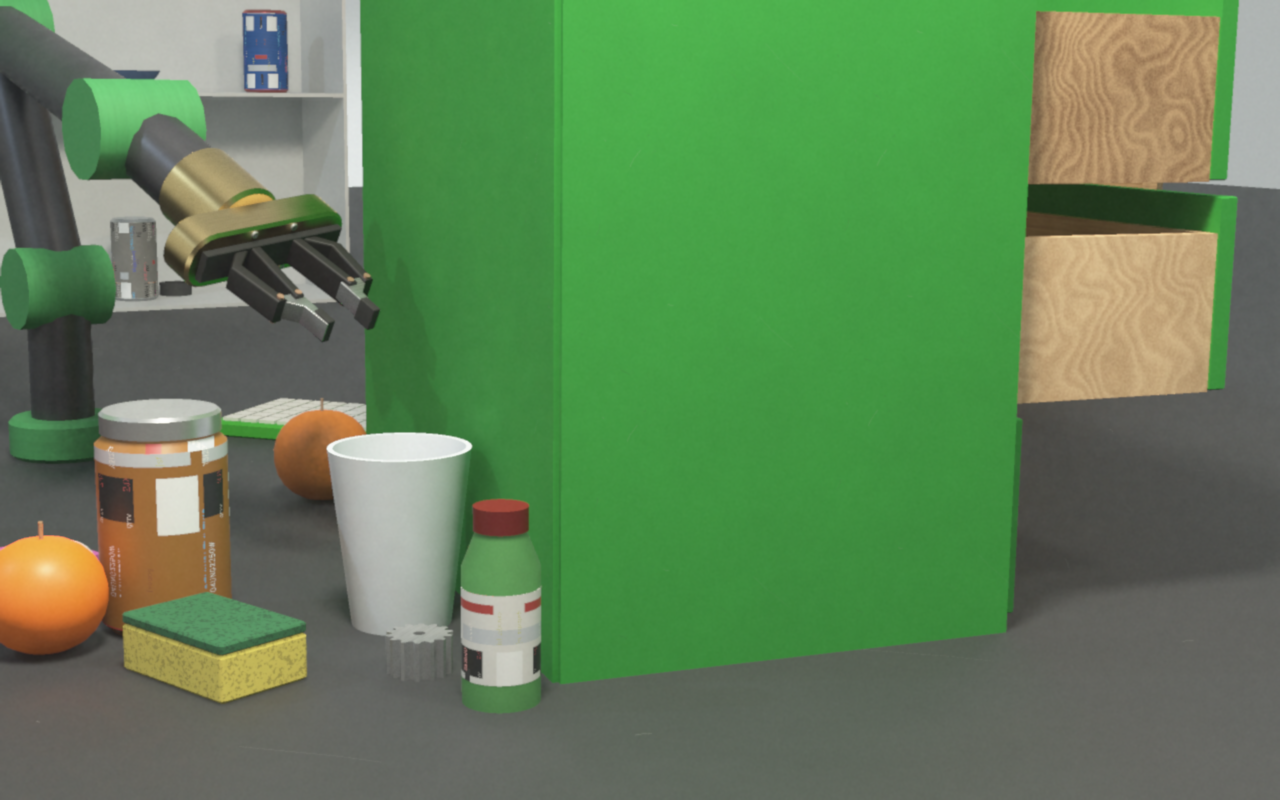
Figure out whether the cup located at (x=400, y=525) or pixel (x=1241, y=196) is nearer the camera. cup located at (x=400, y=525)
Please tell me the depth of the sponge located at (x=215, y=646) as seen from the camera. I need it in millimeters. No need to be exact. Just the number. 953
How far off is pixel (x=216, y=466) from whoever took this picture in millimeters? No need to be exact. Just the number. 1069
Tell me if the bottle located at (x=501, y=611) is farther away than pixel (x=431, y=154). Answer yes or no. no
Report the depth value at the jar located at (x=161, y=503). I need it in millimeters. No need to be exact. Just the number. 1048
